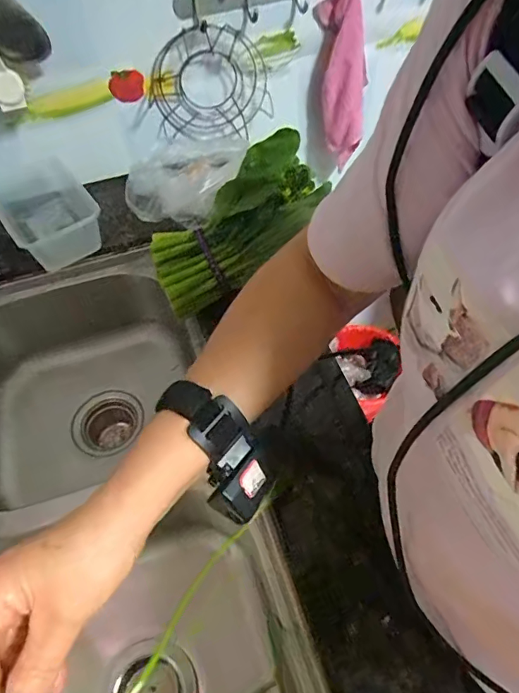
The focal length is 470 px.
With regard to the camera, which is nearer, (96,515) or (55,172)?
(96,515)

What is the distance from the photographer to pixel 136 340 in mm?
787

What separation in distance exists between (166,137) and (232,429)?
0.656 metres

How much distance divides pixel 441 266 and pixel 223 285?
40.8 centimetres

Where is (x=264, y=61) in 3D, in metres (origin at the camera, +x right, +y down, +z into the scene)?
(0.009, -0.473, 0.783)

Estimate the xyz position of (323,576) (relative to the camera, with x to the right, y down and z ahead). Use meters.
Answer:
(0.057, 0.205, 0.421)

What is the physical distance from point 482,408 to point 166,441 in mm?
181

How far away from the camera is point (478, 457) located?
21.0 cm

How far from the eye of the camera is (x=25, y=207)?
0.765m

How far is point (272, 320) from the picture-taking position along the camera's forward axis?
0.356 m

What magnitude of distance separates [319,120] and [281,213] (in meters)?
0.447

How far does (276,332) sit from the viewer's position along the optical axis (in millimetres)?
357

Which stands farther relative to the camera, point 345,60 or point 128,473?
point 345,60

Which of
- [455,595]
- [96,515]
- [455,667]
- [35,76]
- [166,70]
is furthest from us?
[166,70]

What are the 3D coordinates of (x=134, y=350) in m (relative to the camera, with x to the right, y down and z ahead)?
(-0.208, 0.006, 0.786)

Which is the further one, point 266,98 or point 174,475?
point 266,98

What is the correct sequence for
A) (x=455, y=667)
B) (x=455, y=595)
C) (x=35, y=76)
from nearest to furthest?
(x=455, y=595), (x=455, y=667), (x=35, y=76)

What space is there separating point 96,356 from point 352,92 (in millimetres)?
614

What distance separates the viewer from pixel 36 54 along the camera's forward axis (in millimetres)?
642

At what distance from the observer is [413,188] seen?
0.843 feet

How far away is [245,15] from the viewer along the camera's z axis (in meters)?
0.711

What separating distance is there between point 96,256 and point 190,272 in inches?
8.14

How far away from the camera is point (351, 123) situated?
32.57 inches
